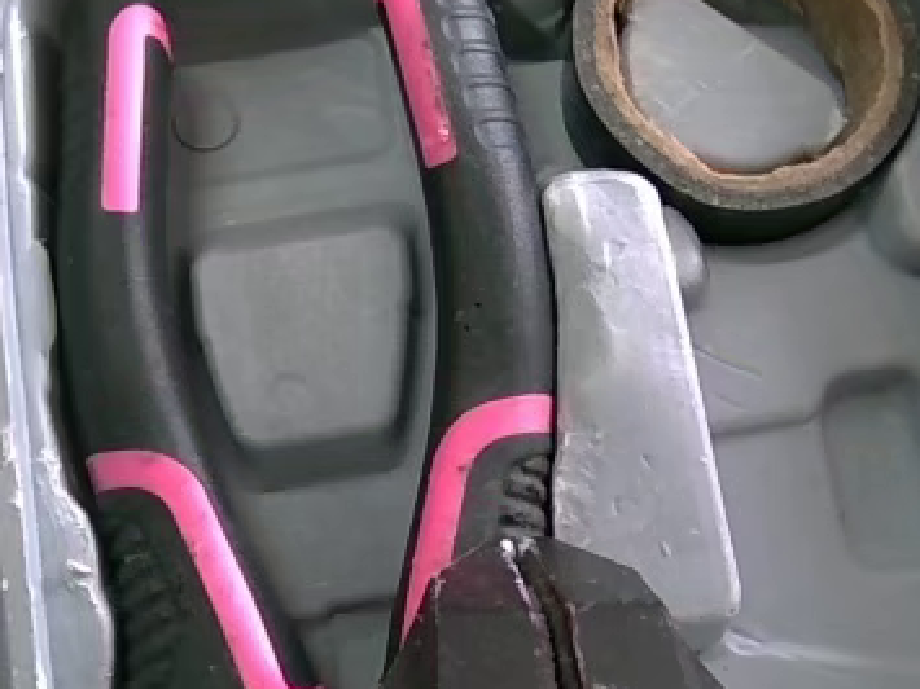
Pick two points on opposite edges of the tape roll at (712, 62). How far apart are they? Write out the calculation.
Physical span: about 4.1 cm
Edges: (574, 62), (916, 62)
Apparent span = 916 - 574 = 342 px
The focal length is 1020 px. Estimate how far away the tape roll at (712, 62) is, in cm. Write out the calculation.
Distance = focal length * physical span / apparent span = 1020 * 4.1 / 342 = 12.2 cm
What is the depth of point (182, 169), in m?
0.128
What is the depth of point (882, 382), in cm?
12.0
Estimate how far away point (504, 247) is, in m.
0.114
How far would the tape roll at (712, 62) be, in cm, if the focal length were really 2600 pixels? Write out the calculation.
Distance = focal length * physical span / apparent span = 2600 * 4.1 / 342 = 31.2 cm
